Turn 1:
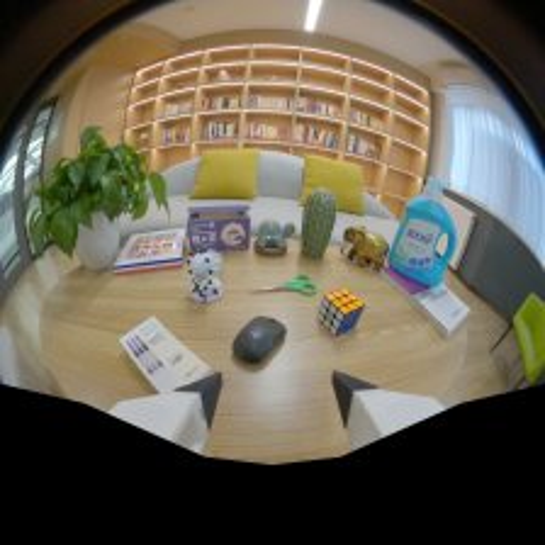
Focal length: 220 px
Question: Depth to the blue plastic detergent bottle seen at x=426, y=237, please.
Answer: 41.2 cm

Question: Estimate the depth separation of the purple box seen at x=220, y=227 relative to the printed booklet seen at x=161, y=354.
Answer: 26.4 cm

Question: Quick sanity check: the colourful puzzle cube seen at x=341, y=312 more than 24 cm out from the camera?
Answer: yep

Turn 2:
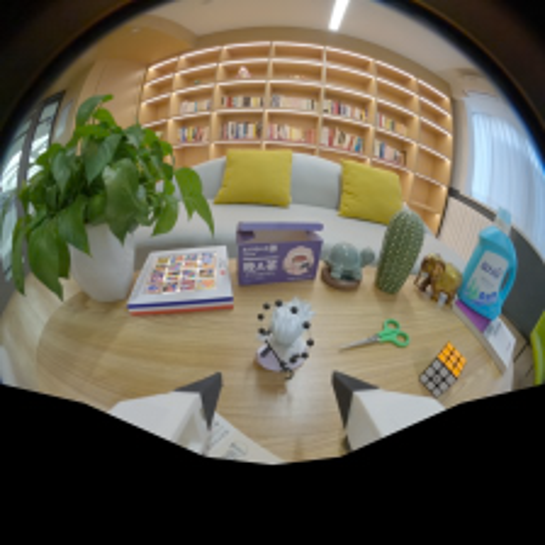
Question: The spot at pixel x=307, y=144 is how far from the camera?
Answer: 187.9 cm

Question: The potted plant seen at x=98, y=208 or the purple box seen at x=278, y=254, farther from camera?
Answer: the purple box

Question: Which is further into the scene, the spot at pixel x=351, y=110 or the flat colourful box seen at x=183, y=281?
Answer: the spot at pixel x=351, y=110

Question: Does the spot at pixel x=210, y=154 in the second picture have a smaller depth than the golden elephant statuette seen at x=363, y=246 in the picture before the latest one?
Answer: nope

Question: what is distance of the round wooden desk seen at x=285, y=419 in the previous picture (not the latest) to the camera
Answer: 21.6 cm

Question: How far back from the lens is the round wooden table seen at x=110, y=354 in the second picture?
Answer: 23.3 cm

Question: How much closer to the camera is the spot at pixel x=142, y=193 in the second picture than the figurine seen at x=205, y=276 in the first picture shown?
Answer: 10.6 cm

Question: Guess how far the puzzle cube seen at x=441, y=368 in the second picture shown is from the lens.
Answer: 19.6 cm

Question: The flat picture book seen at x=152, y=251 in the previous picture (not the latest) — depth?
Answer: 47.6 cm

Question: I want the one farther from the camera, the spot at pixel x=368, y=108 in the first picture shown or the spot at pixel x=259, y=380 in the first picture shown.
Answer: the spot at pixel x=368, y=108 in the first picture shown

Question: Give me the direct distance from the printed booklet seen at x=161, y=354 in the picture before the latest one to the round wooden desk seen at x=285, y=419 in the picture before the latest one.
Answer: 18.4 cm

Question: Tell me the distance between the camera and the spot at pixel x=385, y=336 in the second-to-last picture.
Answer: 33.7 cm

